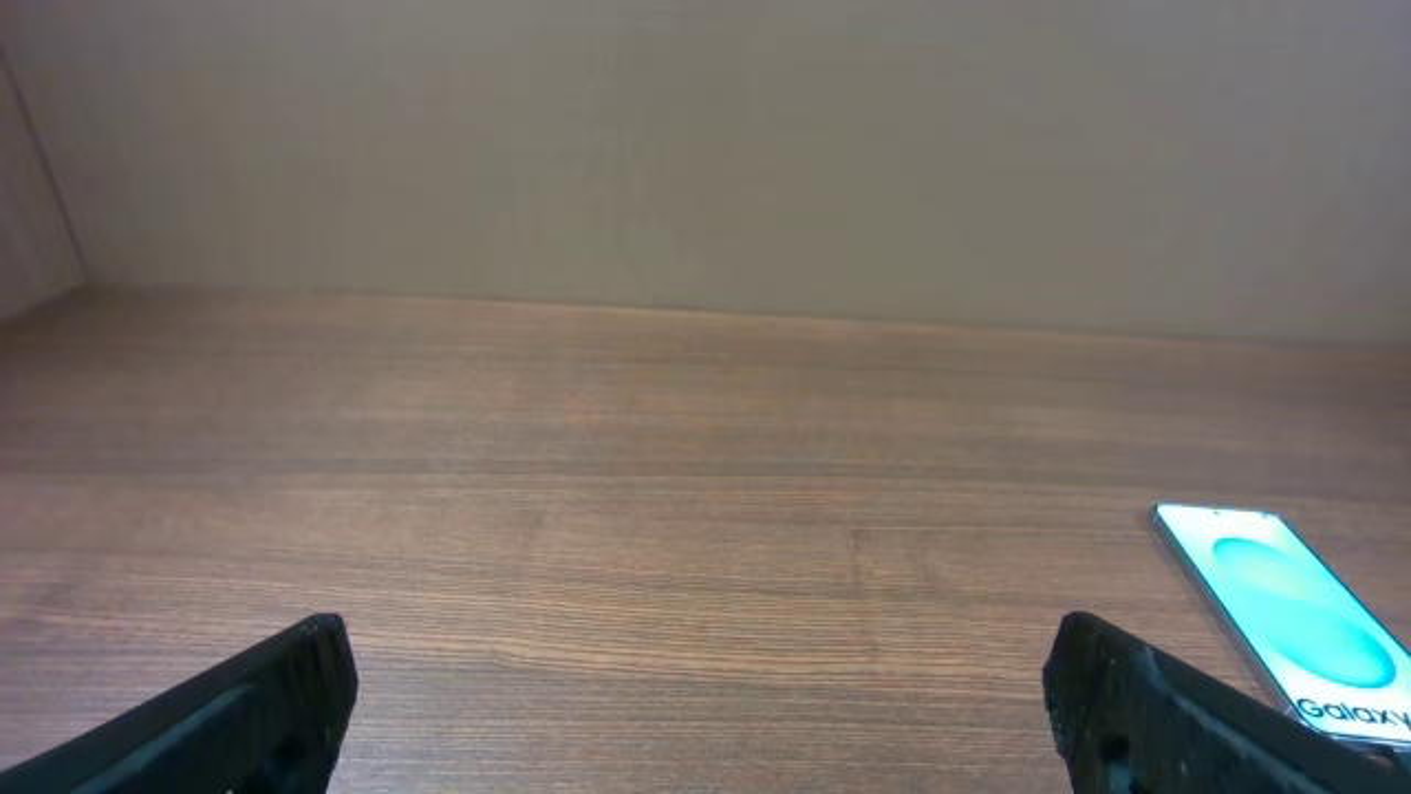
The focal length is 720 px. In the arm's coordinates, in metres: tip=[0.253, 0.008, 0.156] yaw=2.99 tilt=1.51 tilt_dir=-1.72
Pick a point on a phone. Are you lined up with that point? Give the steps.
Phone: pixel (1330, 660)
Going straight down, the gripper lands: below the image
Gap right in the image: about 0.284 m
Gap up in the image: about 0.149 m
Image right, in the arm's axes = (cos(yaw), sin(yaw)) = (cos(2.99), sin(2.99)) = (-0.989, 0.151)
Image up, in the arm's axes = (-sin(yaw), cos(yaw)) = (-0.151, -0.989)
Move = gap right * image right + gap up * image up = 0.284 * (-0.989, 0.151) + 0.149 * (-0.151, -0.989) = (-0.303, -0.104) m
Target = tip + move = (0.253, 0.008) + (-0.303, -0.104) = (-0.050, -0.096) m
Distance to move = sqrt((-0.303)^2 + (-0.104)^2) = 0.320 m
Lined up (within 0.02 m)? 0.320 >= 0.02, so no
